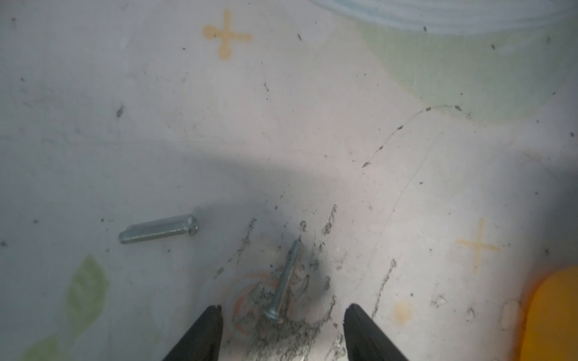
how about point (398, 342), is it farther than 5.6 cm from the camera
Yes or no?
yes
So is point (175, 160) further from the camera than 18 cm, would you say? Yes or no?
no
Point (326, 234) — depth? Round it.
11 cm
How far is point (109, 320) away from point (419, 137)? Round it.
18 cm
